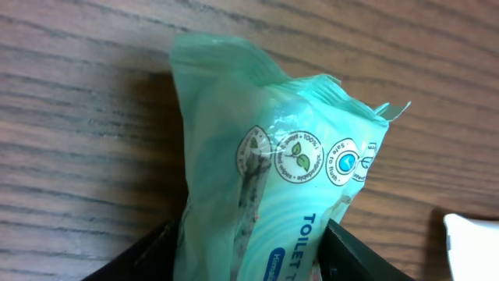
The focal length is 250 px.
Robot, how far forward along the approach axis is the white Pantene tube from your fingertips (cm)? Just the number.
3.4
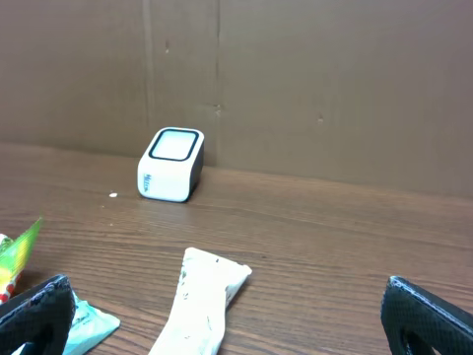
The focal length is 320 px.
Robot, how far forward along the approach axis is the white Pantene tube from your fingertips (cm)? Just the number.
18.8
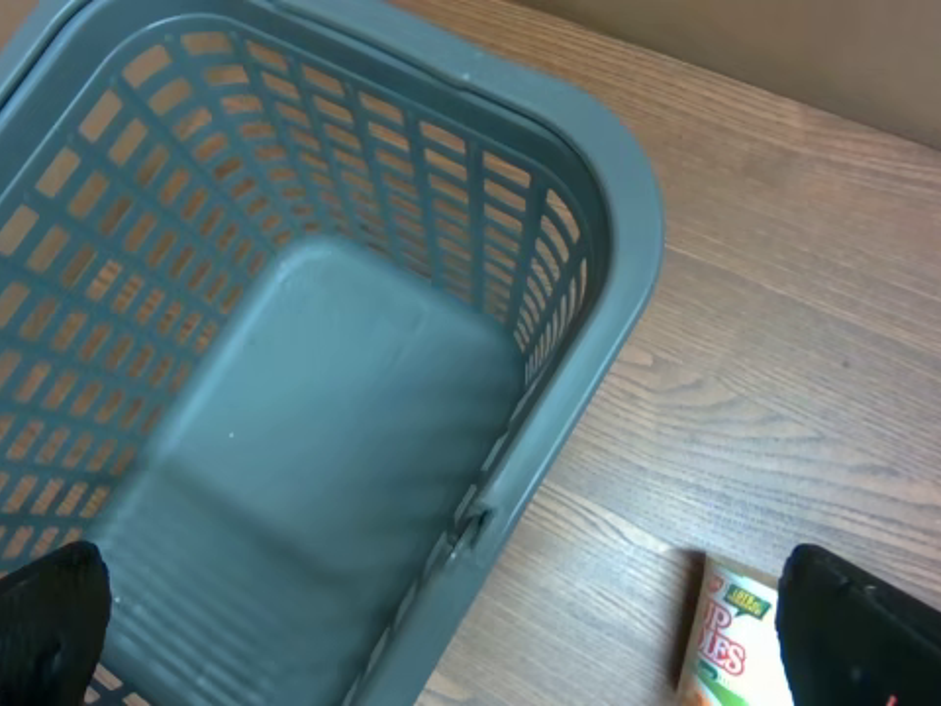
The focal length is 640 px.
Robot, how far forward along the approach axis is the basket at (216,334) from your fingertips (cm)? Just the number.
39.1
